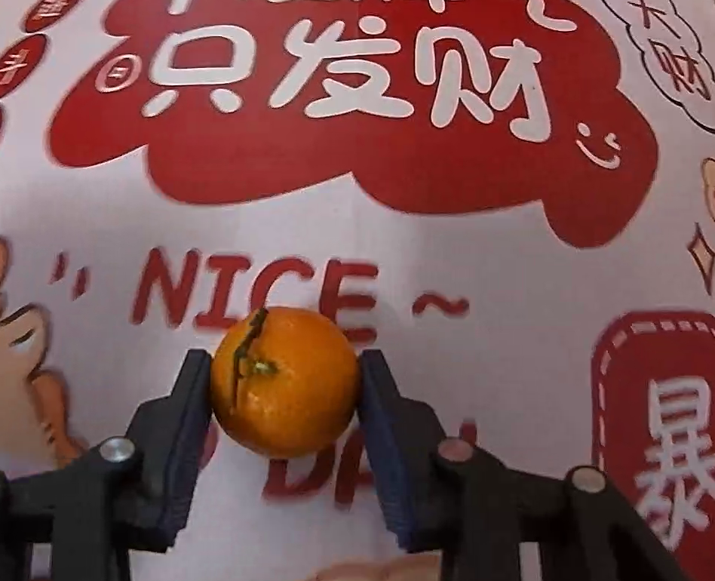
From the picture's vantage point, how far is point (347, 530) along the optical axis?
0.451 feet

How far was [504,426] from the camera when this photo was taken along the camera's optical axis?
0.494 ft

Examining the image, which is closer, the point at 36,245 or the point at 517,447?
the point at 517,447

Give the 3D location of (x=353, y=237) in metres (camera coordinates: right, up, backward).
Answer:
(-0.001, 0.020, -0.174)

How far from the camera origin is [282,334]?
0.351 ft

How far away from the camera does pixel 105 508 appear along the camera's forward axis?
0.06m

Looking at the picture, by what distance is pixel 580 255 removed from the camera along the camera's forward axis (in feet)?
0.57

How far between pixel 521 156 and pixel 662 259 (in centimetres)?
8.1

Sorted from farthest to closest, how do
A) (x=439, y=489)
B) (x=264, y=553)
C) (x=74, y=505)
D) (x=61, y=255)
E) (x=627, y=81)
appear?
(x=627, y=81), (x=61, y=255), (x=264, y=553), (x=439, y=489), (x=74, y=505)

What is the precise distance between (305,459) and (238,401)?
0.06 meters

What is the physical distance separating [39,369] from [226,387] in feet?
0.35

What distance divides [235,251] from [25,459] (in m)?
0.12

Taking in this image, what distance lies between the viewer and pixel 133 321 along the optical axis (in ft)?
0.52

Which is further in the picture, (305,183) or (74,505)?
(305,183)

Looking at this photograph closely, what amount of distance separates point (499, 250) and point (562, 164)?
2.23 inches

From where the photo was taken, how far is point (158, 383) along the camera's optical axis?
5.97 inches

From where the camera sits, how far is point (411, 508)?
7.5cm

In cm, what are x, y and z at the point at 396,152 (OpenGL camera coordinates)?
(1.7, 5.8, -18.8)

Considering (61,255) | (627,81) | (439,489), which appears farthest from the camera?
(627,81)

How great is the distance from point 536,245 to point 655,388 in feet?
0.26

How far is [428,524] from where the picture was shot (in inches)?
2.84

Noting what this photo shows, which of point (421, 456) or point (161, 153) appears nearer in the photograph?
point (421, 456)

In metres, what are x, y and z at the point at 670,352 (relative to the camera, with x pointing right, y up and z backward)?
(0.132, -0.029, -0.159)
